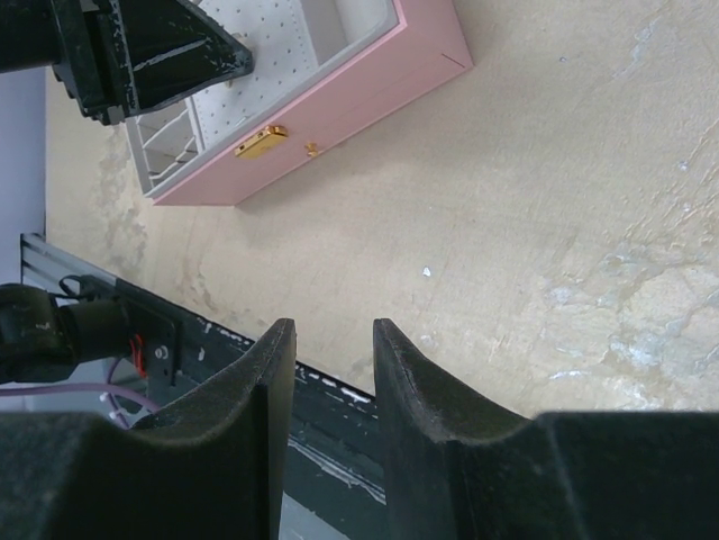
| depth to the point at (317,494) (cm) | 37.5 |
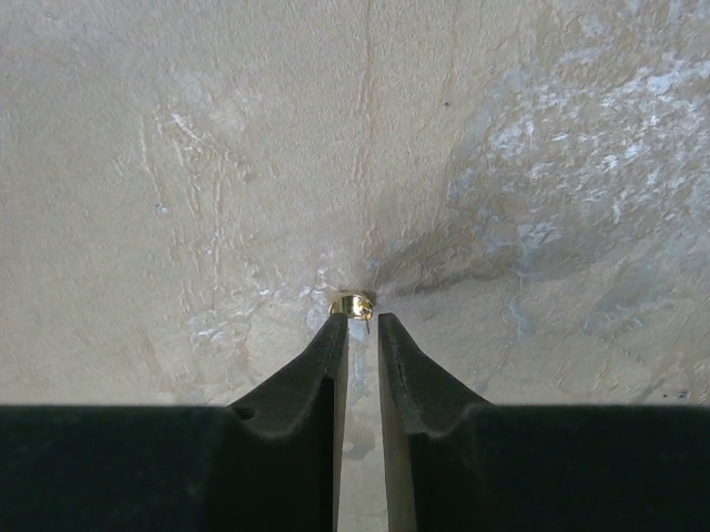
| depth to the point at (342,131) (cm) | 13.8 |
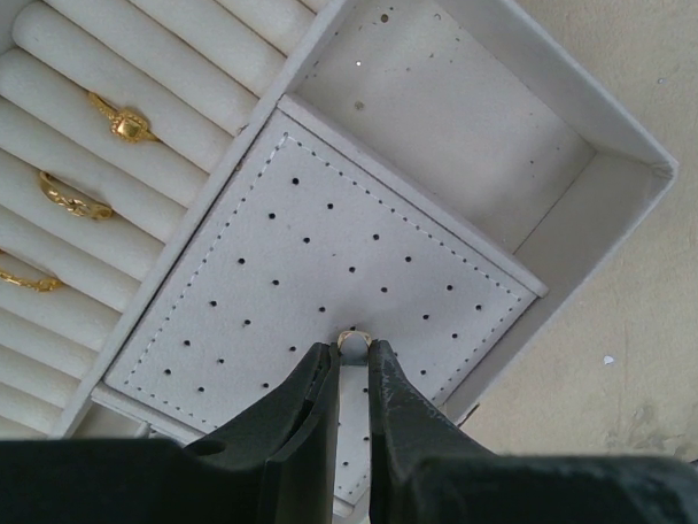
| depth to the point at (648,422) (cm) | 26.9 |
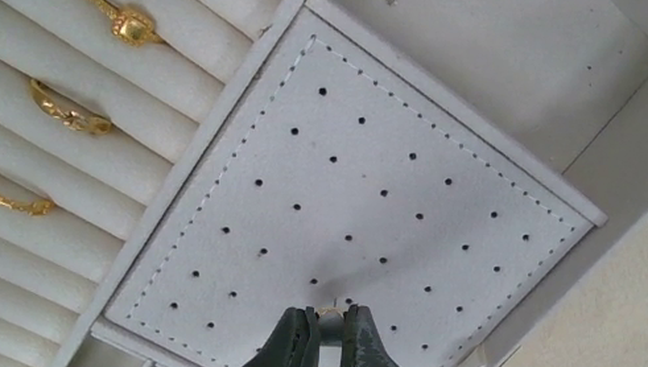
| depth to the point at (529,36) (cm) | 16.5 |
